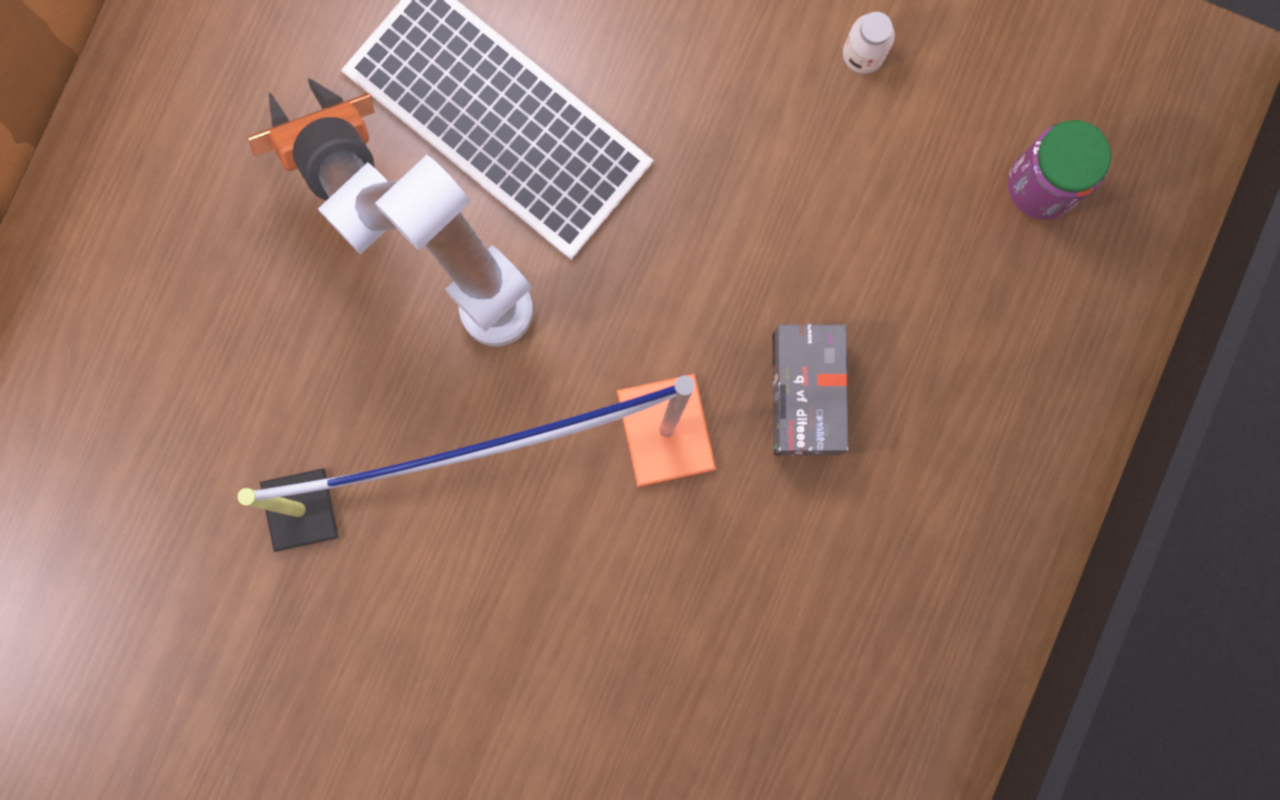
Q1. is the box thinner than 3 cm across
A1. No

Q2. Guess how far the bottle is from the lens.
A2. The depth is 191 cm.

Q3. The keyboard — depth?
A3. Maybe 196 cm.

Q4. Estimate the jar's real width, not how big it looks in the image.
A4. I'd say 7 cm.

Q5. Estimate the real-world distance between the jar at 1059,169 and the keyboard at 499,119.
A5. ~55 cm

Q6. Along its longest axis, how long is the box?
A6. around 13 cm

